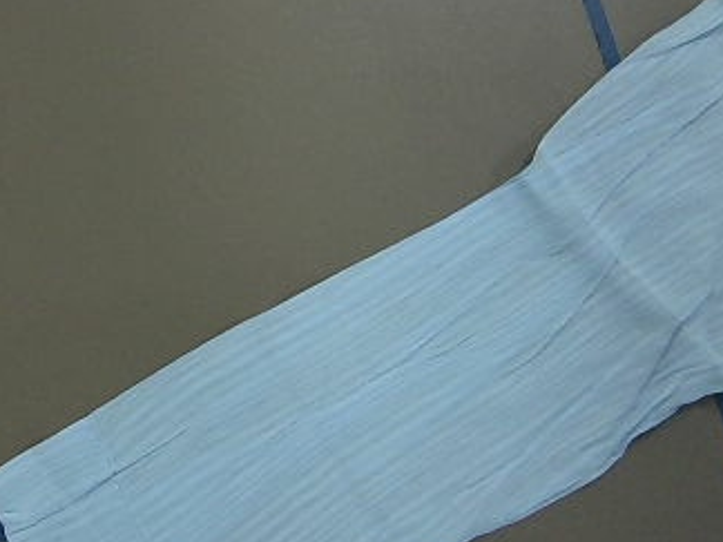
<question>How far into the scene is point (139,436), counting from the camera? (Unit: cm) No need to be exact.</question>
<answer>That's 43 cm.</answer>
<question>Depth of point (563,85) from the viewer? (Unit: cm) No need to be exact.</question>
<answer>About 53 cm from the camera.</answer>
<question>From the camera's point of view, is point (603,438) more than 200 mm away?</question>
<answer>Yes.</answer>
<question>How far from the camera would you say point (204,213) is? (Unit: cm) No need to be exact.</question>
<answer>46 cm or so.</answer>
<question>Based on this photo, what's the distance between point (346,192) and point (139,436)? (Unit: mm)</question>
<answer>Around 145 mm, point to point.</answer>
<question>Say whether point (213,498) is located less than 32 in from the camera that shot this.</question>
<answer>Yes.</answer>
